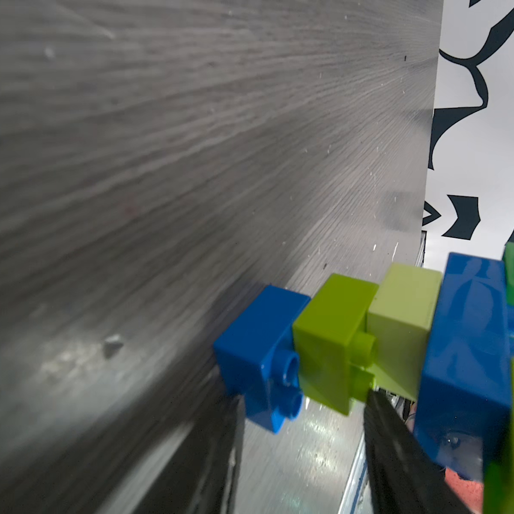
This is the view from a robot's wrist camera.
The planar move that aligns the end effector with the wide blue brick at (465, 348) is 4 cm right and 3 cm up.
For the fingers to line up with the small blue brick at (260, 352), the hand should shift 1 cm left.
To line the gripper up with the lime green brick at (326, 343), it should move 1 cm right and 3 cm up.
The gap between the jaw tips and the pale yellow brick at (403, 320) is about 5 cm.
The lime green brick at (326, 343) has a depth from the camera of 8 cm.
